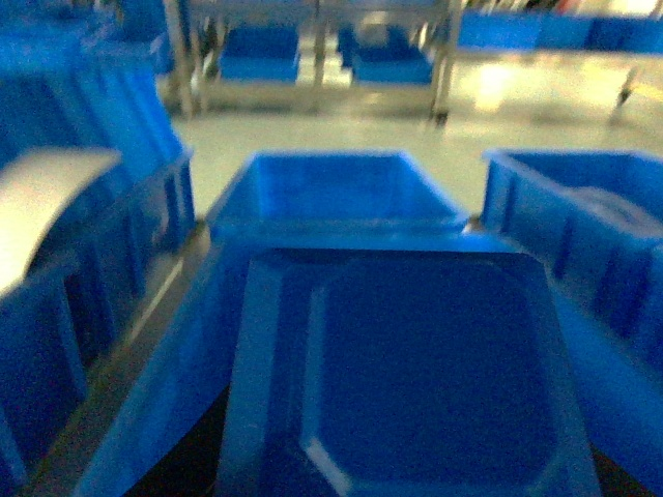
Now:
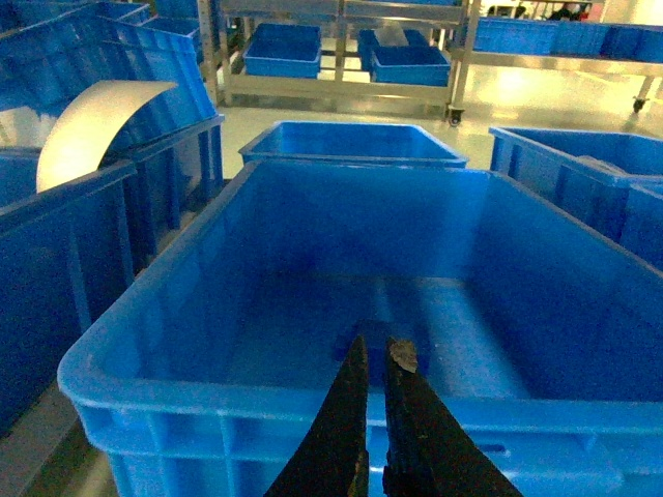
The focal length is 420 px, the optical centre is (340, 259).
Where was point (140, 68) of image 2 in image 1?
[82, 118]
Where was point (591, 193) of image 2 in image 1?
[603, 250]
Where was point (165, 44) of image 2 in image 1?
[116, 82]
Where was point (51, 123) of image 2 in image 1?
out of view
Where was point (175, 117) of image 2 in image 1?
[131, 169]
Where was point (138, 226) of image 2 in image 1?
[89, 313]
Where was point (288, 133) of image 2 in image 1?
[264, 165]
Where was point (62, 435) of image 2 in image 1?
out of view
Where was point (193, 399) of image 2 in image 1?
out of view
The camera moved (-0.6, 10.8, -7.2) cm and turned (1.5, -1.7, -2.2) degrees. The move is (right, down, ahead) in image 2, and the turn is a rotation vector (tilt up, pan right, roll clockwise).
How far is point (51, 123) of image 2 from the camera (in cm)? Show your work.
Match in image 1: out of view, so can't triangulate
Depth ≈ 53.0 cm
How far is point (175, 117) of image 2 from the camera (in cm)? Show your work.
Match in image 1: (131, 169)
Lens distortion: small
Corrected for the turn = (131, 169) rotated by (-1.5, 1.7, 2.2) degrees = (151, 174)
Shift in y = 174 − 117 = 57 px
Pixels from centre = 174 − 259 = -85 px
Depth = (focal length × move down − pixels from centre × move ahead) ÷ shift = (420 × 10.8 − (-85) × (-7.2)) ÷ 57 = (4536 − 612) ÷ 57 = 3924 ÷ 57 = 68.8 cm
